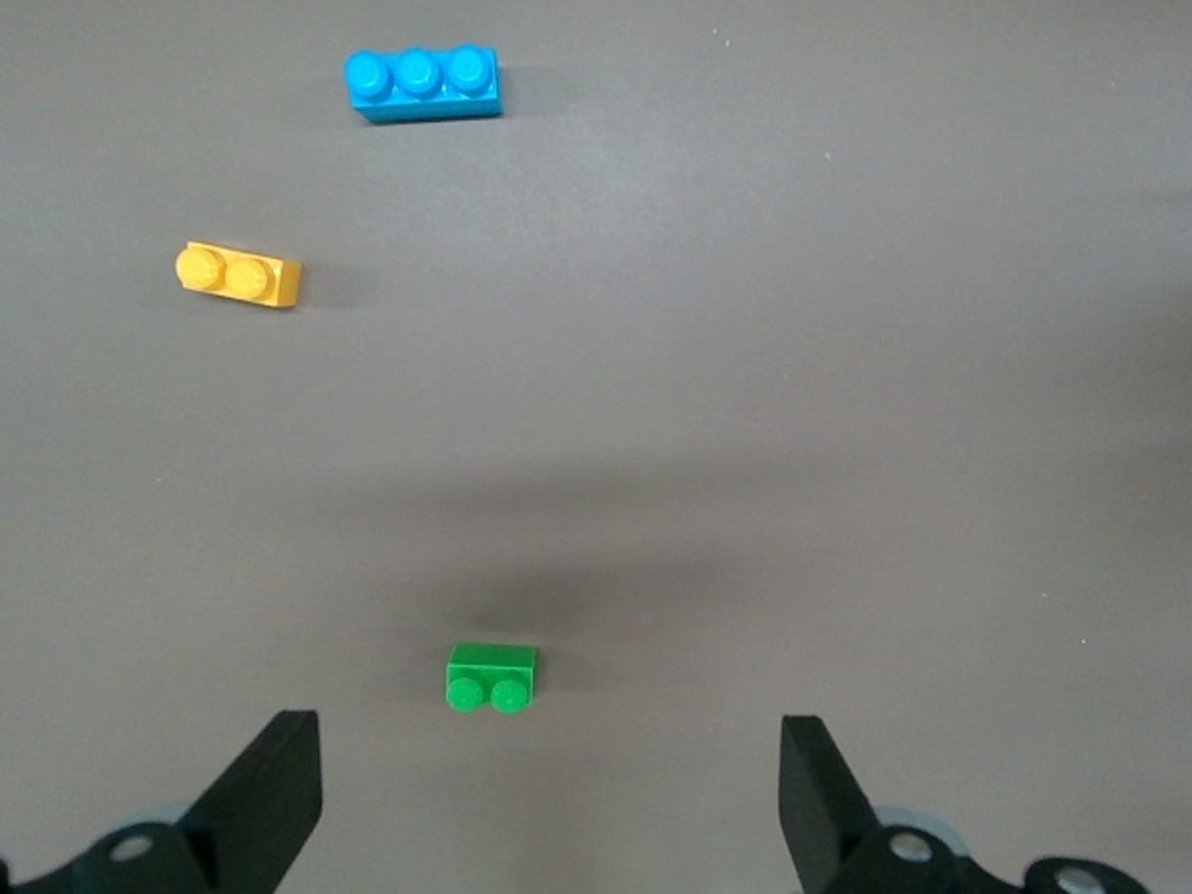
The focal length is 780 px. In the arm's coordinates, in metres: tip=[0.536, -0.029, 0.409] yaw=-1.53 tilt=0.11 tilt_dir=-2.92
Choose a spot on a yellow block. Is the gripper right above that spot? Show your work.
Yellow block: at (242, 276)
Spot straight below the gripper: (577, 410)
Offset right in the image ≈ -0.215 m
Offset up in the image ≈ 0.102 m
Image right, in the arm's axes = (cos(yaw), sin(yaw)) = (cos(-1.53), sin(-1.53)) = (0.041, -0.999)
Image up, in the arm's axes = (-sin(yaw), cos(yaw)) = (0.999, 0.041)
Move = offset right × image right + offset up × image up = -0.215 × (0.041, -0.999) + 0.102 × (0.999, 0.041) = (0.093, 0.219) m
Target = tip + move = (0.536, -0.029) + (0.093, 0.219) = (0.629, 0.190) m
Length of the move = √(0.093² + 0.219²) = 0.238 m
Lined up (within 0.02 m)? 0.238 ≥ 0.02, so no
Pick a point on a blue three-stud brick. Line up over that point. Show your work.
Blue three-stud brick: at (417, 85)
Spot straight below the gripper: (577, 410)
Offset right in the image ≈ -0.092 m
Offset up in the image ≈ 0.216 m
Image right, in the arm's axes = (cos(yaw), sin(yaw)) = (cos(-1.53), sin(-1.53)) = (0.041, -0.999)
Image up, in the arm's axes = (-sin(yaw), cos(yaw)) = (0.999, 0.041)
Move = offset right × image right + offset up × image up = -0.092 × (0.041, -0.999) + 0.216 × (0.999, 0.041) = (0.212, 0.101) m
Target = tip + move = (0.536, -0.029) + (0.212, 0.101) = (0.748, 0.072) m
Length of the move = √(0.212² + 0.101²) = 0.235 m
Already lined up (within 0.02 m)? 0.235 ≥ 0.02, so no
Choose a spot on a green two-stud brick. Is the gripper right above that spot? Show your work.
Green two-stud brick: at (483, 674)
Spot straight below the gripper: (577, 410)
Offset right in the image ≈ -0.073 m
Offset up in the image ≈ -0.183 m
Image right, in the arm's axes = (cos(yaw), sin(yaw)) = (cos(-1.53), sin(-1.53)) = (0.041, -0.999)
Image up, in the arm's axes = (-sin(yaw), cos(yaw)) = (0.999, 0.041)
Move = offset right × image right + offset up × image up = -0.073 × (0.041, -0.999) + (-0.183) × (0.999, 0.041) = (-0.186, 0.065) m
Target = tip + move = (0.536, -0.029) + (-0.186, 0.065) = (0.350, 0.036) m
Length of the move = √((-0.186)² + 0.065²) = 0.197 m
Lined up (within 0.02 m)? 0.197 ≥ 0.02, so no
